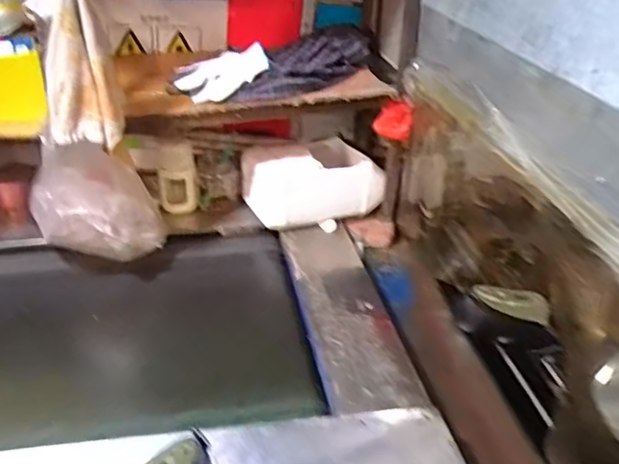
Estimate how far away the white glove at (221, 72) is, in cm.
100.0
